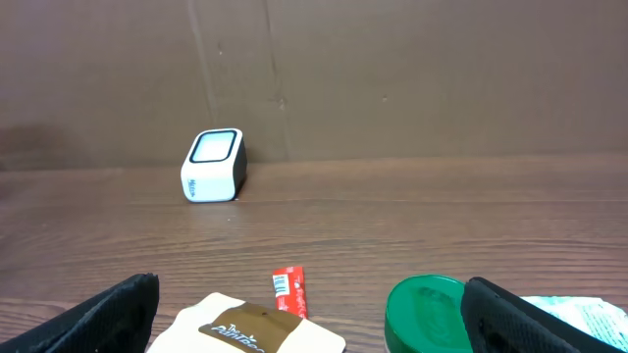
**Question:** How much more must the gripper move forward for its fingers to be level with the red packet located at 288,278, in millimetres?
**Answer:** Still 193 millimetres.

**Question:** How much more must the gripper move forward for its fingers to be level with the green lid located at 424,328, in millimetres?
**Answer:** Still 60 millimetres.

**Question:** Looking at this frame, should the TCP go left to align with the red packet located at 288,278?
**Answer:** Yep.

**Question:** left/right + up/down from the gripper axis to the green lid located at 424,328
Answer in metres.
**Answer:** It's 0.066 metres right and 0.088 metres down.

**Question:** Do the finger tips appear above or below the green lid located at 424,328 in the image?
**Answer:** In the image, the finger tips are above the green lid located at 424,328.

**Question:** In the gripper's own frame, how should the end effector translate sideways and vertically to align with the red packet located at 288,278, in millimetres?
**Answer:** It's 25 millimetres left and 172 millimetres down.

